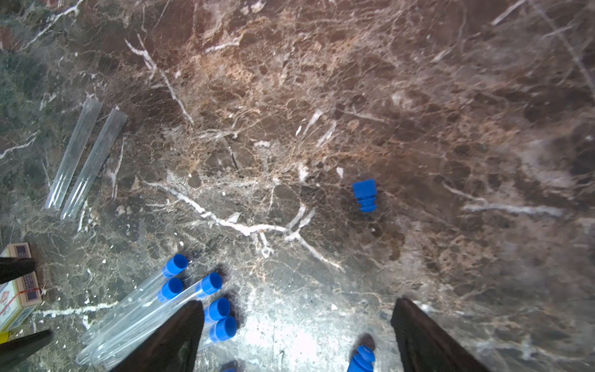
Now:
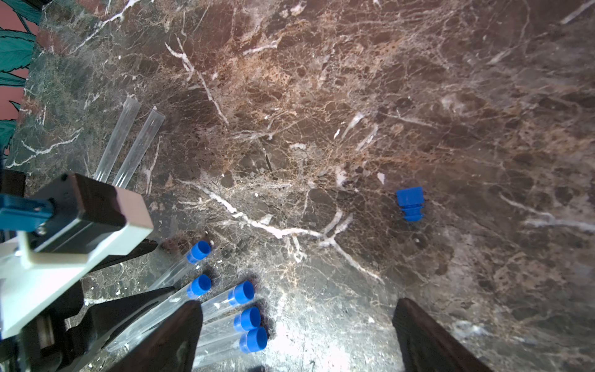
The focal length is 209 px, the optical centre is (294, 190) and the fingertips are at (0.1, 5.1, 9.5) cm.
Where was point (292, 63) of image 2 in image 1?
[254, 61]
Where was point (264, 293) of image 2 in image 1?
[234, 290]
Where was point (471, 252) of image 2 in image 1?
[420, 238]
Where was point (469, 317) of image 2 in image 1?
[418, 297]
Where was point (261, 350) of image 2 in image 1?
[231, 340]
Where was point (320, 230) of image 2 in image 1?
[285, 225]
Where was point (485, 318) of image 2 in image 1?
[432, 297]
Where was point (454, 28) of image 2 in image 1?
[402, 27]
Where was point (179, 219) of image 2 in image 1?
[147, 222]
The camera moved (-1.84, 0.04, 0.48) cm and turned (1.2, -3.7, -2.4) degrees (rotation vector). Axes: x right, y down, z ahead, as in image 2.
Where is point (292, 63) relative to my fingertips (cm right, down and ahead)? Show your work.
Same point in image 1: (254, 61)
Lens distortion: small
With the camera's turn undone = (254, 61) rotated by (-1.2, 3.7, 2.4) degrees = (273, 67)
Parallax in x = 273 - 292 = -19 px
Pixels from centre = 273 - 294 = -21 px
Depth = (focal length * move right - pixels from centre * move ahead) / parallax = (209 * (-1.84) - (-21) * 0.48) / (-19) = (-384.56 - (-10.08)) / (-19) = -374.48 / (-19) = 19.7 cm
Right of the camera ≈ -0.2 cm
Down from the camera ≈ -11.3 cm
From the fingertips = (right, down, depth) - fingertips = (-0.2, -11.3, 19.7) - (0.1, 5.1, 9.5) = (-0.3, -16.4, 10.2) cm
Between the fingers? no
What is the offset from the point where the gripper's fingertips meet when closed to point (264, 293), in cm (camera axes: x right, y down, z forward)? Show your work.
Same point in image 1: (234, 290)
Lens distortion: small
With the camera's turn undone = (234, 290) rotated by (-1.2, 3.7, 2.4) degrees = (244, 291)
Parallax in x = 244 - 264 = -20 px
Pixels from centre = 244 - 294 = -50 px
Depth = (focal length * move right - pixels from centre * move ahead) / parallax = (209 * (-1.84) - (-50) * 0.48) / (-20) = (-384.56 - (-24)) / (-20) = -360.56 / (-20) = 18.0 cm
Right of the camera ≈ -2.6 cm
Down from the camera ≈ 8.3 cm
From the fingertips = (right, down, depth) - fingertips = (-2.6, 8.3, 18.0) - (0.1, 5.1, 9.5) = (-2.7, 3.2, 8.5) cm
Between the fingers? no
